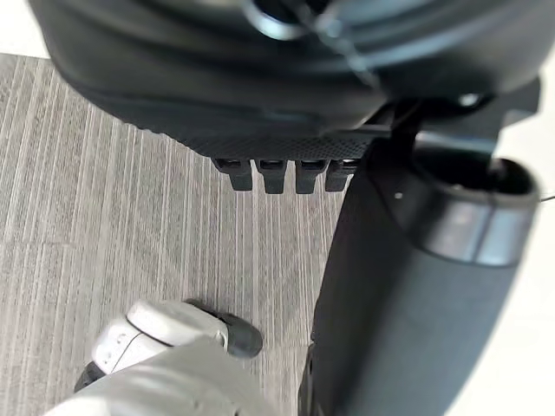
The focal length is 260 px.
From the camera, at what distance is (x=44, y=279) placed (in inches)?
20.18

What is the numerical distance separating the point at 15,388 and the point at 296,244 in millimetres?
627

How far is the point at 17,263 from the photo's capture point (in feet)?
1.667

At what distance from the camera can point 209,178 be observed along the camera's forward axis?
0.639 meters

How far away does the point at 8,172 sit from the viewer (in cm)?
53.3

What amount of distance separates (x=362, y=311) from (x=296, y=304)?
0.607m

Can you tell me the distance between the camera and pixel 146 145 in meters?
0.613

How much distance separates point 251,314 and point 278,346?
0.099 meters

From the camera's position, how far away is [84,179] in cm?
55.4

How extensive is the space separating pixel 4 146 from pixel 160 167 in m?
0.318

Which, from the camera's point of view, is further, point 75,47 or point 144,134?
point 144,134

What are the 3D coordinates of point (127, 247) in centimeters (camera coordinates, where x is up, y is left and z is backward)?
(-5.4, 33.8, -54.4)

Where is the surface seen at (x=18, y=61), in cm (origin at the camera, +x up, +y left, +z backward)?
(37.5, 63.0, -58.0)

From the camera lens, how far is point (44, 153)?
551mm

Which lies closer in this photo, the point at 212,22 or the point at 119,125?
the point at 212,22

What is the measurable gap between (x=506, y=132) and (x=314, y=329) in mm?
413

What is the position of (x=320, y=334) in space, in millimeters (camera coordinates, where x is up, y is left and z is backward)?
(-32, -9, -73)

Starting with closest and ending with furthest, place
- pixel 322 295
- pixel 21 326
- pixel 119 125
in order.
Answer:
pixel 322 295, pixel 21 326, pixel 119 125

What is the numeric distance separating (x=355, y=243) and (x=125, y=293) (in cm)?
59.8

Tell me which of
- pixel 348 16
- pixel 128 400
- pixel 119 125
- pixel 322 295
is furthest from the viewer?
pixel 119 125

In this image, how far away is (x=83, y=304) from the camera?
508 mm

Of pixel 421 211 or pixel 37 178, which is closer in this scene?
pixel 421 211

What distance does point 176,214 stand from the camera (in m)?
0.597
